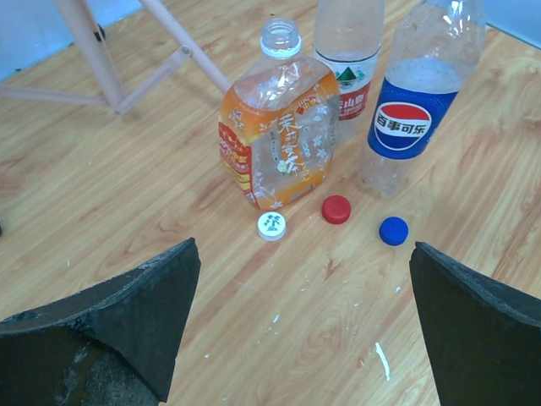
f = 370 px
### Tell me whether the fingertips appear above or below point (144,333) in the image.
above

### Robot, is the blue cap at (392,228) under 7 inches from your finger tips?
no

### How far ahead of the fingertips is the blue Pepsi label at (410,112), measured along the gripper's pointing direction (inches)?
6.5

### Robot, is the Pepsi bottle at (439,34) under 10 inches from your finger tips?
yes

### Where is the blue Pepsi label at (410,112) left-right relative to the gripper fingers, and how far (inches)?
right 3.3

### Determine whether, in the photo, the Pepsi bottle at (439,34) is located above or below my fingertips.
above

